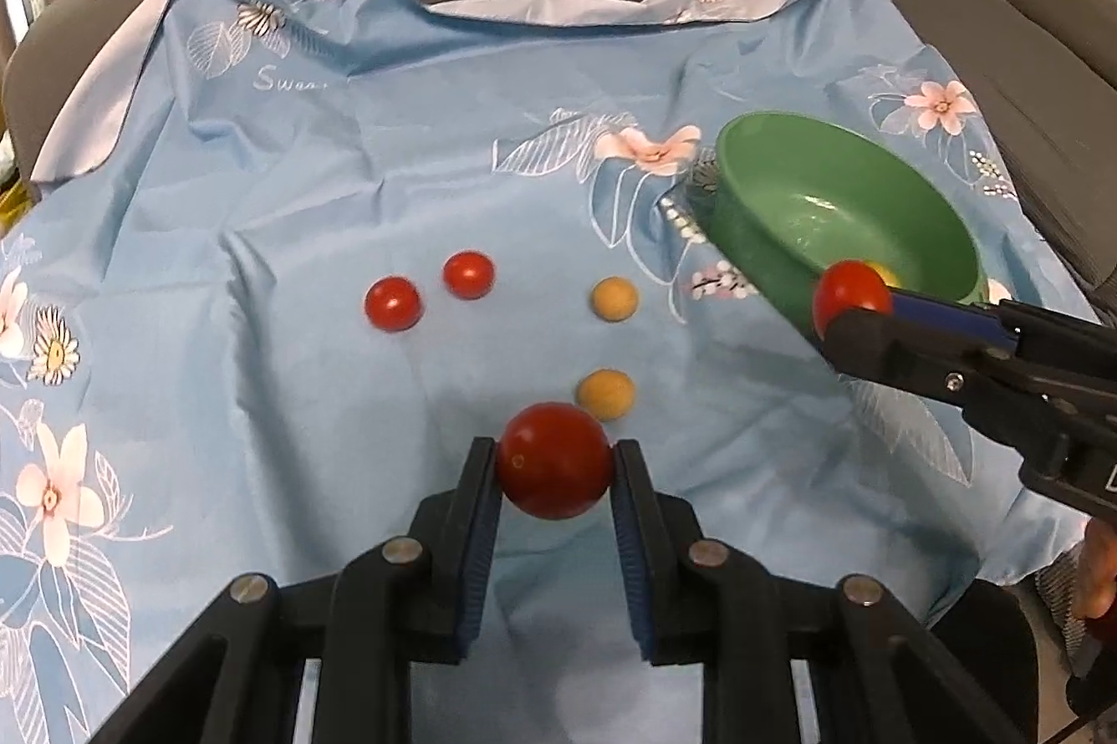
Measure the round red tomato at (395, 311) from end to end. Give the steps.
Actual span ≈ 3.1 cm
Edges: (380, 280), (405, 329)
Span in pixels = √((405 − 380)² + (329 − 280)²) = 55 px
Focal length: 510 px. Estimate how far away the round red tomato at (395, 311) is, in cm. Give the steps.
Distance = focal length × actual span ÷ span in pixels = 510 × 3.1 ÷ 55 = 28.7 cm
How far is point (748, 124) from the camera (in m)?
0.337
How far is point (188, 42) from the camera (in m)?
0.367
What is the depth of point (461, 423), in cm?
25.1
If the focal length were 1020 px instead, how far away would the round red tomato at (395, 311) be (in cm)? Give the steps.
Distance = focal length × actual span ÷ span in pixels = 1020 × 3.1 ÷ 55 = 57.5 cm
